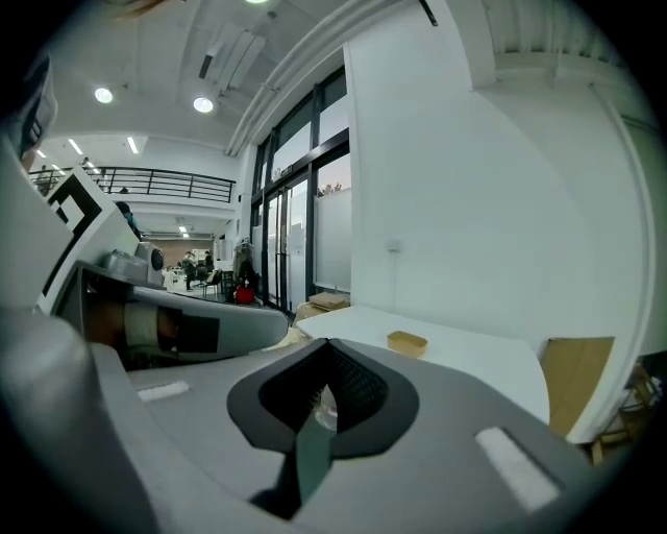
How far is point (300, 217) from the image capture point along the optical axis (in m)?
2.424

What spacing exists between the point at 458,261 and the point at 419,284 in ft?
0.933

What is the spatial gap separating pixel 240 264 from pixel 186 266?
107.70 inches

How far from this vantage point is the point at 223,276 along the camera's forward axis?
3.799m

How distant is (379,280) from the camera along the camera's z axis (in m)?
1.174

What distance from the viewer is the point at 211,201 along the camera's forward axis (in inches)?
152.99

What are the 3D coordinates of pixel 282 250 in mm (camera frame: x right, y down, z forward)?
(-869, -239, 2797)

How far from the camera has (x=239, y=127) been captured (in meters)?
3.053

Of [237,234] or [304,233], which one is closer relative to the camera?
[304,233]

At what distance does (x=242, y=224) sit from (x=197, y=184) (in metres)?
2.091

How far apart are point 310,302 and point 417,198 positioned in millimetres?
1197

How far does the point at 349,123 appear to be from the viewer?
4.213 feet

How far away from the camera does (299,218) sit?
95.97 inches

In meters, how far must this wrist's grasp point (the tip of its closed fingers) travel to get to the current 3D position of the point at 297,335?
1.076

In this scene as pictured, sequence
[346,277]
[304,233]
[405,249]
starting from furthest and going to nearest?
[304,233]
[346,277]
[405,249]

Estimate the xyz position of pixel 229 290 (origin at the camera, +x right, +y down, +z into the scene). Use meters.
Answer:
(-2.524, 0.663, 3.540)

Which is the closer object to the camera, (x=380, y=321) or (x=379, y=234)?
(x=380, y=321)

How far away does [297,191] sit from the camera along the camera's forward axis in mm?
2508

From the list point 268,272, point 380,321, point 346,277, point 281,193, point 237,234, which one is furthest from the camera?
point 237,234

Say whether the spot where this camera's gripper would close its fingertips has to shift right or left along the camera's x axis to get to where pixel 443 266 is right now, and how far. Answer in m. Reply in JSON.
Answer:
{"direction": "right", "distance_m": 0.704}

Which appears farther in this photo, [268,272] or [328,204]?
[268,272]

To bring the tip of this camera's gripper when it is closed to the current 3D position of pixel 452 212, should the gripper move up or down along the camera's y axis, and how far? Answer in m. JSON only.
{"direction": "up", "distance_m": 0.369}

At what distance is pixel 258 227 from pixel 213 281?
6.310 ft

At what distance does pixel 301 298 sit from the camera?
2.456 m

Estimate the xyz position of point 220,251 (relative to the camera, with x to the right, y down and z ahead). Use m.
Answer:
(-3.475, -0.382, 4.389)

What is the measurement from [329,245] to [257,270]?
2455mm

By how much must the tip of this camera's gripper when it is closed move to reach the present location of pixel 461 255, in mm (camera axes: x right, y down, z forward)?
(778, -106, 674)
